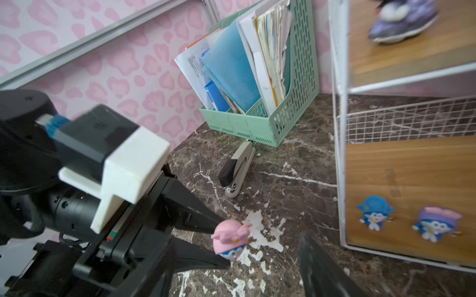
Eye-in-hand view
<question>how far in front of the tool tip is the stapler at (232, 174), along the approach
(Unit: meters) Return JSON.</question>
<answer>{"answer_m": 0.252}</answer>
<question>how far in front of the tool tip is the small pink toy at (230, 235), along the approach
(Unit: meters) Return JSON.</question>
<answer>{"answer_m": 0.024}</answer>
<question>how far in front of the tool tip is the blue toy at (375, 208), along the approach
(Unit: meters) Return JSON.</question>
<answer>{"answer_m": 0.100}</answer>
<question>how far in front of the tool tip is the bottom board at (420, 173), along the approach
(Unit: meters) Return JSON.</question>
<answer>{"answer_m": 0.157}</answer>
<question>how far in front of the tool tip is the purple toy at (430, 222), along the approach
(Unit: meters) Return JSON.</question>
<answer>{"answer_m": 0.076}</answer>
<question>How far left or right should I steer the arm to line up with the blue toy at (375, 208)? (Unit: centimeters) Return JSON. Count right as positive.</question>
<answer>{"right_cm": 18.1}</answer>
